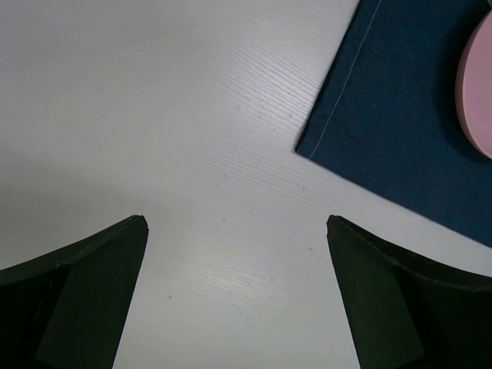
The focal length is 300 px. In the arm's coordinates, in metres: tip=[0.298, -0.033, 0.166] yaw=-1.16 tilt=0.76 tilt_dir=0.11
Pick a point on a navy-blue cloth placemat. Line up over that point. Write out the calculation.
Navy-blue cloth placemat: pixel (383, 130)
Where the gripper would land: (199, 179)
Offset right in the picture ~ 0.210 m
Offset up in the picture ~ 0.048 m
Picture right, in the arm's axes = (cos(yaw), sin(yaw)) = (cos(-1.16), sin(-1.16)) = (0.399, -0.917)
Picture up, in the arm's axes = (-sin(yaw), cos(yaw)) = (0.917, 0.399)
Move = offset right * picture right + offset up * picture up = 0.210 * (0.399, -0.917) + 0.048 * (0.917, 0.399) = (0.128, -0.173) m
Goal = tip + move = (0.298, -0.033) + (0.128, -0.173) = (0.426, -0.206) m
Distance to move = sqrt(0.128**2 + (-0.173)**2) = 0.215 m
Lined up already (within 0.02 m)? 0.215 >= 0.02, so no
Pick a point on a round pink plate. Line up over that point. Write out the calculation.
Round pink plate: pixel (473, 80)
Where the gripper would land: (199, 179)
Offset right in the picture ~ 0.328 m
Offset up in the picture ~ 0.108 m
Picture right, in the arm's axes = (cos(yaw), sin(yaw)) = (cos(-1.16), sin(-1.16)) = (0.399, -0.917)
Picture up, in the arm's axes = (-sin(yaw), cos(yaw)) = (0.917, 0.399)
Move = offset right * picture right + offset up * picture up = 0.328 * (0.399, -0.917) + 0.108 * (0.917, 0.399) = (0.230, -0.258) m
Goal = tip + move = (0.298, -0.033) + (0.230, -0.258) = (0.528, -0.291) m
Distance to move = sqrt(0.230**2 + (-0.258)**2) = 0.346 m
Lined up already (within 0.02 m)? 0.346 >= 0.02, so no
